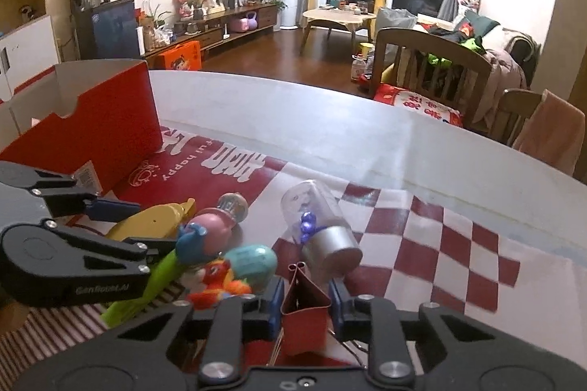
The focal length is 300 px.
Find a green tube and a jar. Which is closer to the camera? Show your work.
Green tube: pixel (168, 270), depth ~ 19.1 cm
Jar: pixel (317, 224), depth ~ 21.3 cm
Depths: 19.1 < 21.3
Answer: green tube
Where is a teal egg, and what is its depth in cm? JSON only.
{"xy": [254, 263], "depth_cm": 19.6}
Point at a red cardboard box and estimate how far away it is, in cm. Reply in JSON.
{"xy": [95, 110], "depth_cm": 21.6}
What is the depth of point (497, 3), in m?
2.135
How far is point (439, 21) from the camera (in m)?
3.261
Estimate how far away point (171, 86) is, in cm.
46.8
